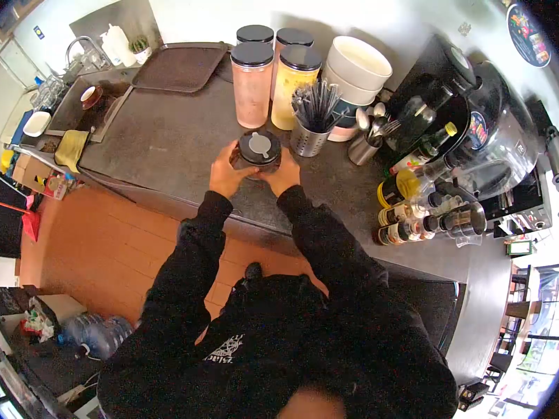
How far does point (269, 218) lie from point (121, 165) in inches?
19.07

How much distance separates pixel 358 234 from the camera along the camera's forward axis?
1.747 ft

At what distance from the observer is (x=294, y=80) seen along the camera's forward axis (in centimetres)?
39.7

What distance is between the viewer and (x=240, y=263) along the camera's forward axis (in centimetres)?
129.6

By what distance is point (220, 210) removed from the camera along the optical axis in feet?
1.302

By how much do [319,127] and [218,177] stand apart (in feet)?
0.851

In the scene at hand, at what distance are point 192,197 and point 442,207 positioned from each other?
0.725 metres

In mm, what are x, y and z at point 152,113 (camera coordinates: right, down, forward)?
(-414, -325, 569)

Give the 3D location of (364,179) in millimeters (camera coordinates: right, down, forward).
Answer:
(246, -87, 586)

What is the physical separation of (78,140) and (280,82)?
2.565 ft

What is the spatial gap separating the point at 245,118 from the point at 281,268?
2.967 feet

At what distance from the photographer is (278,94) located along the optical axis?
1.546ft

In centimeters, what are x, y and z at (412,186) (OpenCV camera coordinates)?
(36.0, -6.5, 49.6)

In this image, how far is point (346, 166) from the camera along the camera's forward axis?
588 millimetres

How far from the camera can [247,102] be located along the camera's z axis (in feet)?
1.570

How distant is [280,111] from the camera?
51.4 centimetres

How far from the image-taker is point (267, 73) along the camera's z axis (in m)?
0.404
